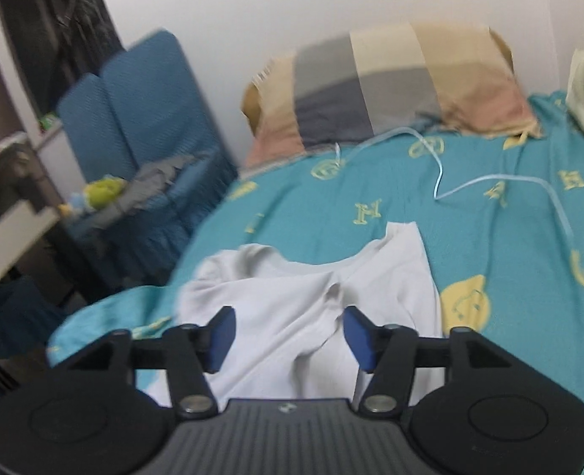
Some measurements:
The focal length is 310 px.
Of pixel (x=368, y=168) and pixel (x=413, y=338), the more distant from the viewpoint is pixel (x=368, y=168).
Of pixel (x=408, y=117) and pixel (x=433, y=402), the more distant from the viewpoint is pixel (x=408, y=117).
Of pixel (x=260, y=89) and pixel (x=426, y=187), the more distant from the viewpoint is pixel (x=260, y=89).
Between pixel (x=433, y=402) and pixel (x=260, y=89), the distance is 951mm.
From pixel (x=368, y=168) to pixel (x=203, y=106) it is 783mm.
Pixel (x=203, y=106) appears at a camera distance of 1060mm.
